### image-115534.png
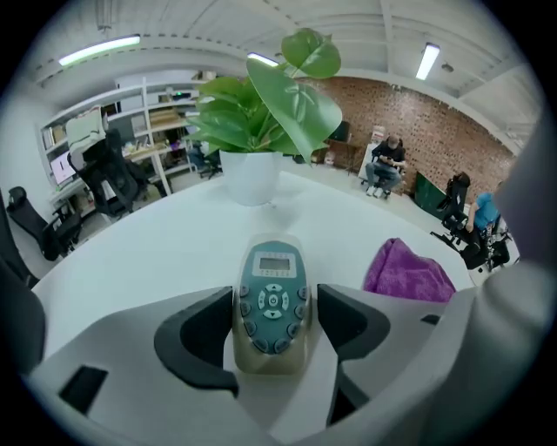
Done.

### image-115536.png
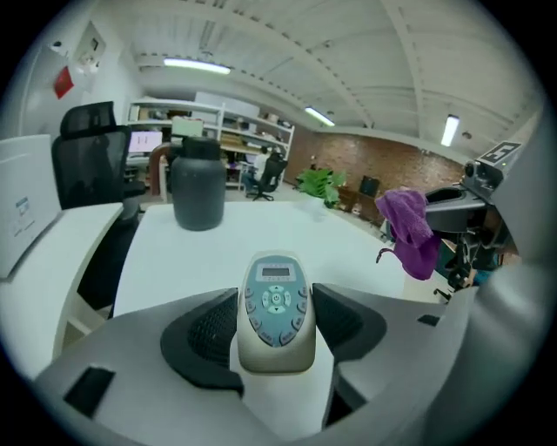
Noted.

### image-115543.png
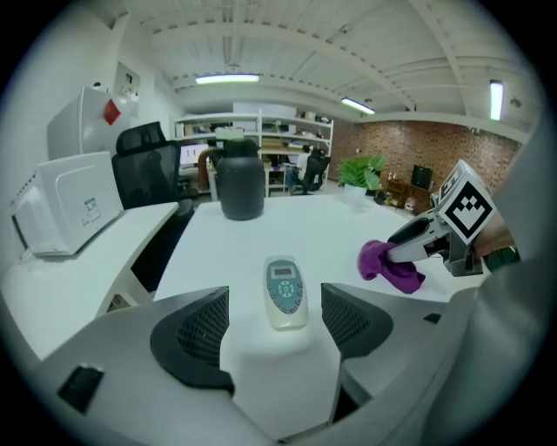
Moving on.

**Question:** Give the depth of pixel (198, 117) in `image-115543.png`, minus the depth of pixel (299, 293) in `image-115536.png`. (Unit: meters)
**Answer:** 1.990 m

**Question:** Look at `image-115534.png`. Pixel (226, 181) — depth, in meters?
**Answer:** Approximately 0.201 m

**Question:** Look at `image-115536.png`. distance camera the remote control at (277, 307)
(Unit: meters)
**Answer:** Approximately 0.078 m

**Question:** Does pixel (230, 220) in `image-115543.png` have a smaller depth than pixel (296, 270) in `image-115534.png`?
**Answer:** Nope

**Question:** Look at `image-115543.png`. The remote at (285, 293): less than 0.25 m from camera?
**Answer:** Yep

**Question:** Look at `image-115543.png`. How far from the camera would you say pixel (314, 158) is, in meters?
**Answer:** Approximately 2.189 m

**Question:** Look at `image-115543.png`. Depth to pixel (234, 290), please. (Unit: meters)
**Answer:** Approximately 0.182 m

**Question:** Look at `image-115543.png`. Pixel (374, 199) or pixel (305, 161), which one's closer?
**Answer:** Pixel (305, 161)

